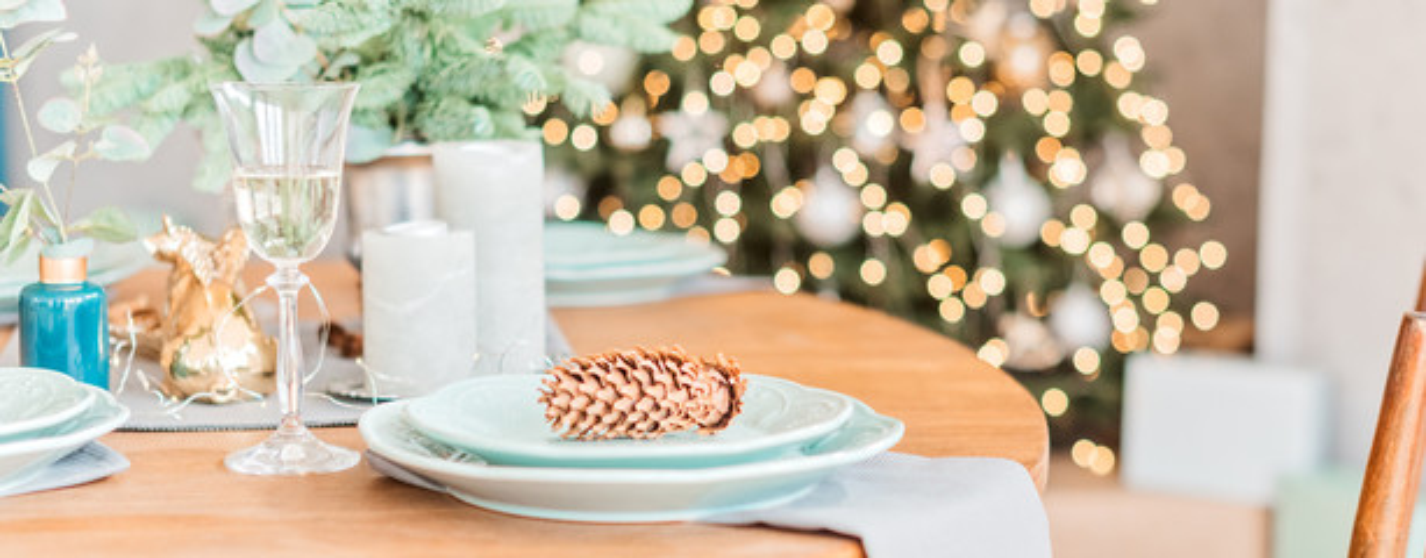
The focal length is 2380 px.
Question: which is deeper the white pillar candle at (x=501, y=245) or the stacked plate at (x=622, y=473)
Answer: The white pillar candle

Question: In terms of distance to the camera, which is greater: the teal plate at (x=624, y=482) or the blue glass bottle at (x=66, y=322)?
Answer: The blue glass bottle

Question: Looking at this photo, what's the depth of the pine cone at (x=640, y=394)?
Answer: 3.9 feet

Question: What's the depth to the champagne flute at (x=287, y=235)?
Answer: 4.1 feet

